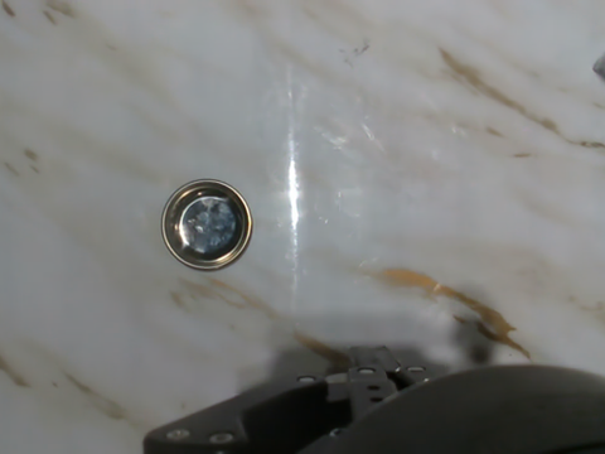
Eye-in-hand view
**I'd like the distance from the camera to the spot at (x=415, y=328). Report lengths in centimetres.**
38.9 cm.

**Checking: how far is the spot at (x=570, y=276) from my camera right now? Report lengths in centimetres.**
39.2 cm.

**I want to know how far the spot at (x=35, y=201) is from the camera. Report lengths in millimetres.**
392 mm.

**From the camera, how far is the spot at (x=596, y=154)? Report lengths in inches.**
15.6 in.

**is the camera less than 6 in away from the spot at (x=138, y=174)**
No.

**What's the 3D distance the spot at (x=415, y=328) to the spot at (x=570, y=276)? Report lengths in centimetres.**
10.8 cm.

